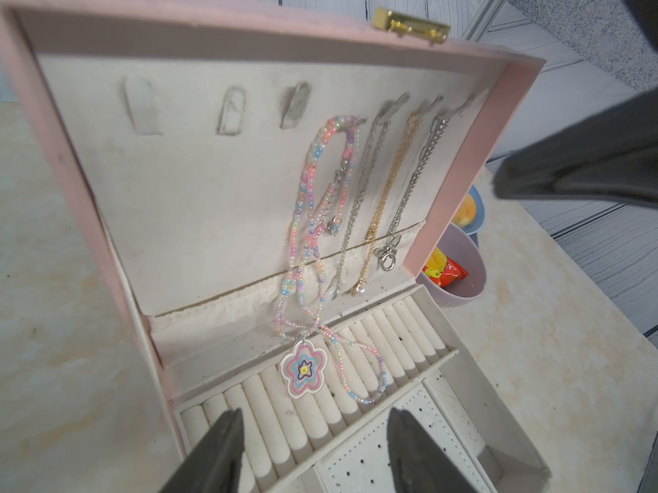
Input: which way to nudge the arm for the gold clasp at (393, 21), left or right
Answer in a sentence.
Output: Measured against the claw, the gold clasp at (393, 21) lies right.
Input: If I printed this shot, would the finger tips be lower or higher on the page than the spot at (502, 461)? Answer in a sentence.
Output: In the shot, the finger tips appear higher than the spot at (502, 461).
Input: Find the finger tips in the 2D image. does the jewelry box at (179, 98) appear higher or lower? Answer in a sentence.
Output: The jewelry box at (179, 98) is higher in the 2D image.
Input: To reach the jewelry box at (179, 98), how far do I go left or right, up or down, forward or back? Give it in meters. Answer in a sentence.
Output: To land the fingertips on the jewelry box at (179, 98), translate the gripper 0.041 metres to the left, 0.091 metres up and 0.038 metres forward.
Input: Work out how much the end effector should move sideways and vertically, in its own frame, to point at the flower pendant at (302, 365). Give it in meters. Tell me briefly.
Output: Move 0.003 metres to the left and 0.063 metres down.
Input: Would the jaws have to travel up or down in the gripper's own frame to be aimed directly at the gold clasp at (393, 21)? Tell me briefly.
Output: Go up.
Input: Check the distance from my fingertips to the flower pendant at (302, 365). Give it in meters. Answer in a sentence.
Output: The Euclidean distance from the gripper fingertips to the flower pendant at (302, 365) is 0.102 metres.
